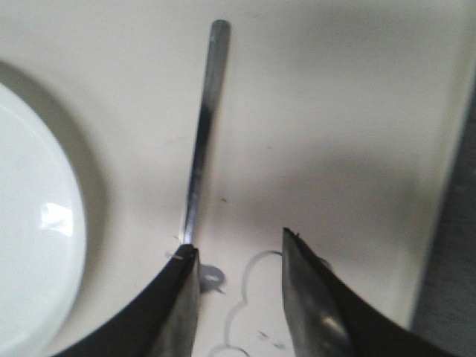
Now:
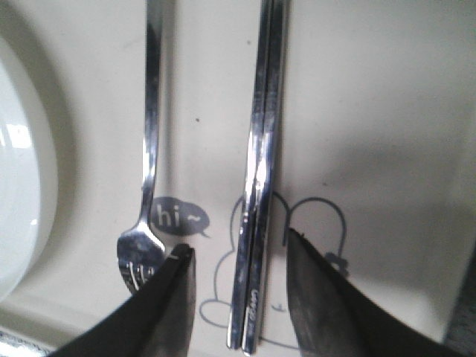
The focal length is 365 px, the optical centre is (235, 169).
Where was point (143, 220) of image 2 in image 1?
hidden
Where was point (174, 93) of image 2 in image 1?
[205, 179]
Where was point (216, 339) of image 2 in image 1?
out of view
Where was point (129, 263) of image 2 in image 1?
hidden
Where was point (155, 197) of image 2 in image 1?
hidden
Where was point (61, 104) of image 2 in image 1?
[99, 182]
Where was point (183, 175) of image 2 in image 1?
[206, 242]
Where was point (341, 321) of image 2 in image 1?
on the gripper
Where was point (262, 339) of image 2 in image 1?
out of view
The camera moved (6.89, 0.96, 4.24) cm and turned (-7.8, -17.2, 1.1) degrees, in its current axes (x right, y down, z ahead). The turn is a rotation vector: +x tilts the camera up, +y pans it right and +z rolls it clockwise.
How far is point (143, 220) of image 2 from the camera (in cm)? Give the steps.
In image 1: hidden, so can't triangulate
Depth ~ 16.0 cm
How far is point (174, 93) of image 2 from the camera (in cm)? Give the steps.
In image 1: (205, 179)
Lens distortion: small
Corrected for the turn = (205, 179) rotated by (7.8, 17.2, -1.1) degrees = (316, 128)
Shift in x = 316 - 174 = 142 px
Pixels from centre = 316 - 235 = 81 px
Depth = (focal length * move right - pixels from centre * move ahead) / shift = (365 * 6.89 - 81 * 4.24) / 142 = (2514.85 - 343.44) / 142 = 2171.41 / 142 = 15.3 cm
